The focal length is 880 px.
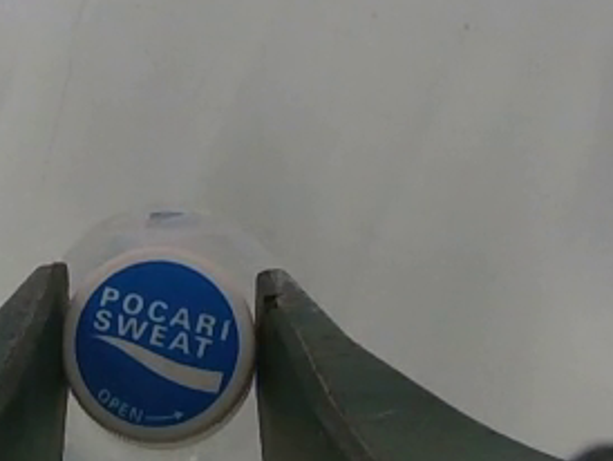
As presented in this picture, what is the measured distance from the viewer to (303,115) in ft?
1.126

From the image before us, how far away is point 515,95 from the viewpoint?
0.345m

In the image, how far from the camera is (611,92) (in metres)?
0.345

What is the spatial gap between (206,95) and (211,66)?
0.041 ft

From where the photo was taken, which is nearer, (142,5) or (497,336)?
(497,336)

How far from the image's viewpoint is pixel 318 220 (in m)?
0.334

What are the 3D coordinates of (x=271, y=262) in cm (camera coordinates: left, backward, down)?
(1.4, -33.0, 1.2)

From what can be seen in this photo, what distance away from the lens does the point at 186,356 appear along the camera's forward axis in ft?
0.420

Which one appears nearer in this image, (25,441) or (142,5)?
(25,441)

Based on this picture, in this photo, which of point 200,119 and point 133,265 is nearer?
point 133,265

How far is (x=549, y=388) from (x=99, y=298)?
22.7cm

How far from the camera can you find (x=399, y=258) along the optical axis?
33.1cm

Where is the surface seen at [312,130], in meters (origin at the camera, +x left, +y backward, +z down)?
(-0.001, -0.342, -0.039)

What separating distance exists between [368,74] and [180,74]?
7.4cm

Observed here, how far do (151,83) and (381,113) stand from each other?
9.2 centimetres

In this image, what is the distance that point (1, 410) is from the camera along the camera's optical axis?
8.5 centimetres

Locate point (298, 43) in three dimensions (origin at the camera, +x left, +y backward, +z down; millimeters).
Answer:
(4, -350, -75)

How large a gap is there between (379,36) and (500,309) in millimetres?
114

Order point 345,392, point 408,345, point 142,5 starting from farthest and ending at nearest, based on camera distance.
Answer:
point 142,5, point 408,345, point 345,392

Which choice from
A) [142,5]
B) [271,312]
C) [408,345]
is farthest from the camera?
[142,5]

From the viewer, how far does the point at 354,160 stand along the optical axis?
13.35 inches

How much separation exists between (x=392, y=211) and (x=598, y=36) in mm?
105

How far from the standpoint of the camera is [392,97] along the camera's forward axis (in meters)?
0.345
